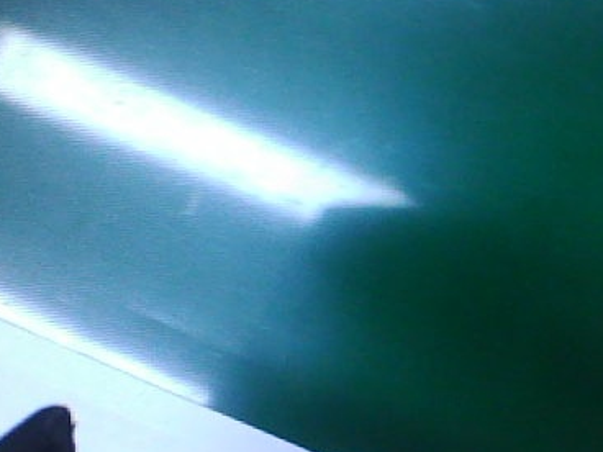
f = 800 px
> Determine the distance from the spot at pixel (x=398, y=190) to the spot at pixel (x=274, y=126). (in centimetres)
Looks like 3.9 centimetres.
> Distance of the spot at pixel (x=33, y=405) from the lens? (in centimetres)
It's about 30.9 centimetres away.
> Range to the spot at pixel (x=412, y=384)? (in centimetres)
It's 22.4 centimetres away.
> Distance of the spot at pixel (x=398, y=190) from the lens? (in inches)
Approximately 8.8 inches.
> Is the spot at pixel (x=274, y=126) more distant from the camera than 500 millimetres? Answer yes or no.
no
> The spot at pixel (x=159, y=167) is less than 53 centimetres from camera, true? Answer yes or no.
yes
